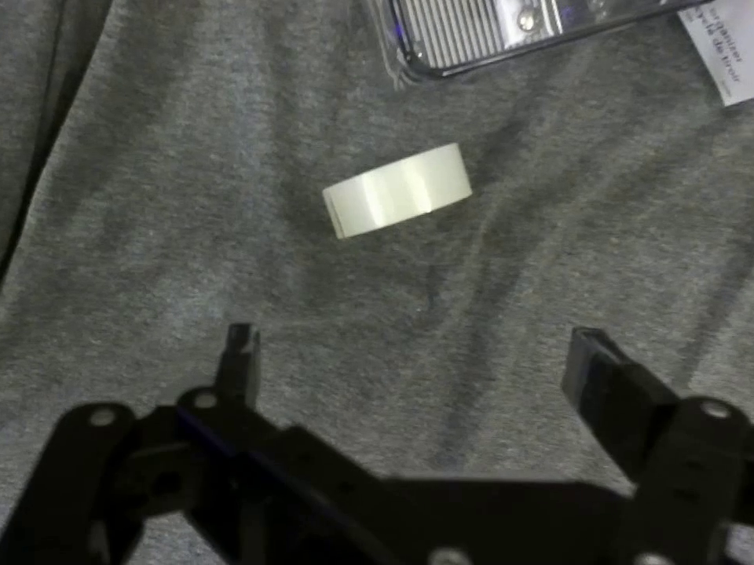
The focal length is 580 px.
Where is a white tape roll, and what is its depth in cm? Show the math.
Position in the image: (398, 191)
Edges: (329, 215), (466, 168)
Span in pixels = sqrt((466 - 329)**2 + (215 - 168)**2) = 145 px
Physical span ~ 5.5 cm
Distance from the camera = focal length * physical span / span in pixels = 580 * 5.5 / 145 = 22.0 cm
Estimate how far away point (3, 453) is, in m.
0.248
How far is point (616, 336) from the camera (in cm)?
25.7
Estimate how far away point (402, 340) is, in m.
0.252
